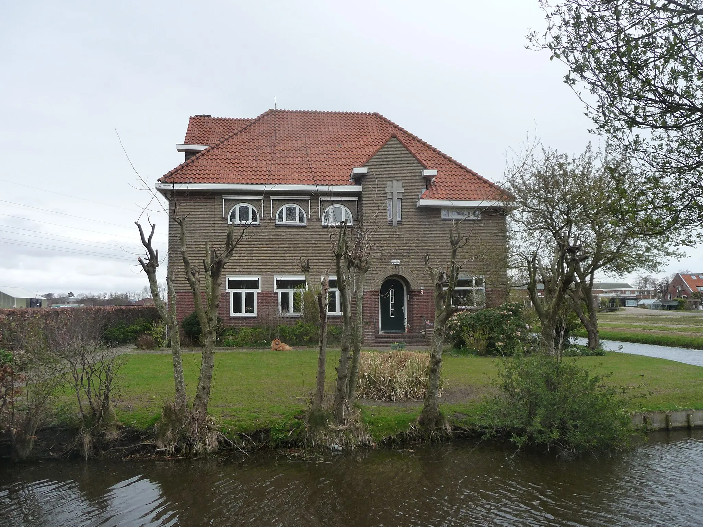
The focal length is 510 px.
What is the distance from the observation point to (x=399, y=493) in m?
6.75

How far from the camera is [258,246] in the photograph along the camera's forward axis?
66.3 feet

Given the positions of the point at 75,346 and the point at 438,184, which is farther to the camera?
the point at 438,184

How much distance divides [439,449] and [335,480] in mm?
2101

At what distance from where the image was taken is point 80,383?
830cm

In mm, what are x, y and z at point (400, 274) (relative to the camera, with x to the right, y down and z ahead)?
(1951, 448, 20422)

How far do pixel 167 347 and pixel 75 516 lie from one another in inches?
496

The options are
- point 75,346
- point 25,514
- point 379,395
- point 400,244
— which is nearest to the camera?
point 25,514

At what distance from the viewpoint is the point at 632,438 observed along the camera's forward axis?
8930 mm

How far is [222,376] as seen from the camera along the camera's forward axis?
12094mm

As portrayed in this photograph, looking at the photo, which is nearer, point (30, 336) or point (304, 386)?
point (30, 336)

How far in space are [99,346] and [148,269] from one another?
93.2 inches

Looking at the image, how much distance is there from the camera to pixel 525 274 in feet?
58.6

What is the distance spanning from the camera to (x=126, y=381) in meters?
11.4

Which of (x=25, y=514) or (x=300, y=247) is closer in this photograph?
(x=25, y=514)

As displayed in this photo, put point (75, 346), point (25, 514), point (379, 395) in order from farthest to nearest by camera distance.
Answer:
1. point (379, 395)
2. point (75, 346)
3. point (25, 514)

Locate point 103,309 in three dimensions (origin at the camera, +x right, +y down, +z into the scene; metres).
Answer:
(-10.03, 1.88, 20.59)

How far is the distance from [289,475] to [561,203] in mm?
12074

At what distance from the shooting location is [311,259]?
66.2 ft

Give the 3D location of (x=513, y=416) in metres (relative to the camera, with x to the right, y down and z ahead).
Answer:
(2.61, 2.47, 8.22)

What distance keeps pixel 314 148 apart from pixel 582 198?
11722 millimetres

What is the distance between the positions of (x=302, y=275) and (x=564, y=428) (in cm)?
1361

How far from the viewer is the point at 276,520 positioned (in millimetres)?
6039
